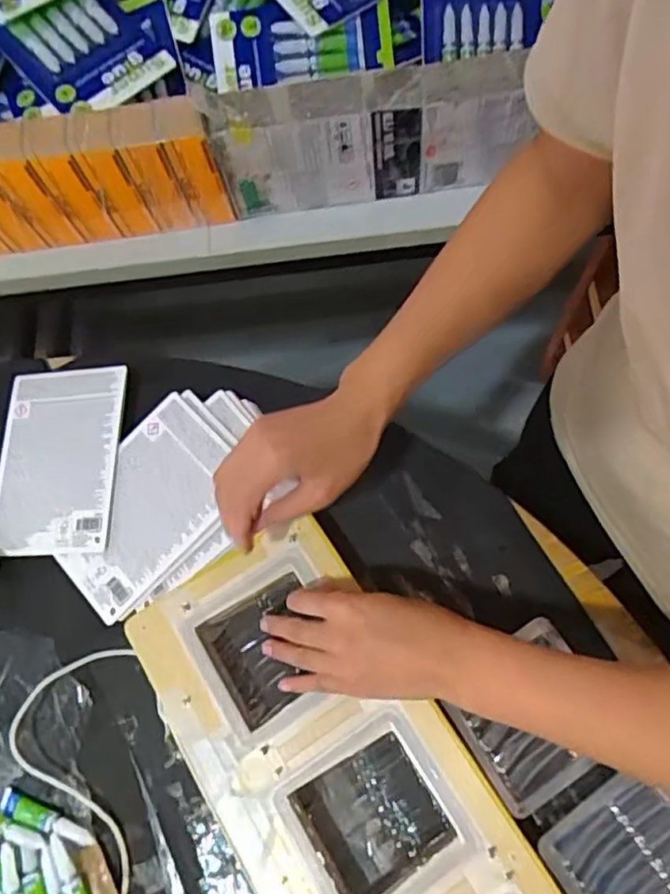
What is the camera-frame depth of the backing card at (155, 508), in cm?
53.8
